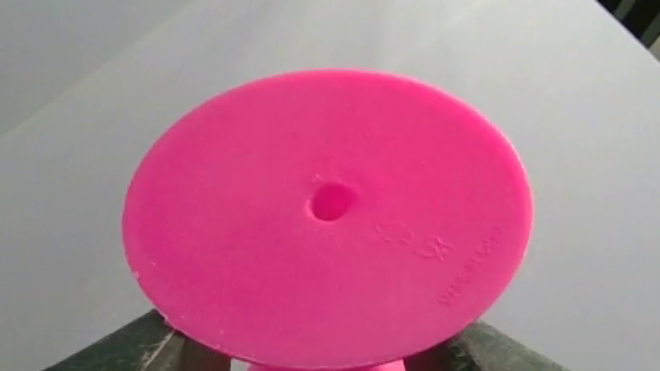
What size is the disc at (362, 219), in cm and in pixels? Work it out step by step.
Real size ≈ 6.9 cm
Opposite edges: (123, 219), (530, 219)
Size in the image = 530 − 123 = 407 px
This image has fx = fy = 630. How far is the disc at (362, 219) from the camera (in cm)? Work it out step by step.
Distance = focal length × real size / size in the image = 630 × 6.9 / 407 = 10.7 cm
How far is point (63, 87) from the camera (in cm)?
79.2
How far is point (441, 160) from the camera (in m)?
0.114
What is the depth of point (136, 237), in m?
0.106
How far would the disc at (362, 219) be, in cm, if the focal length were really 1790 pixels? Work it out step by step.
Distance = focal length × real size / size in the image = 1790 × 6.9 / 407 = 30.3 cm
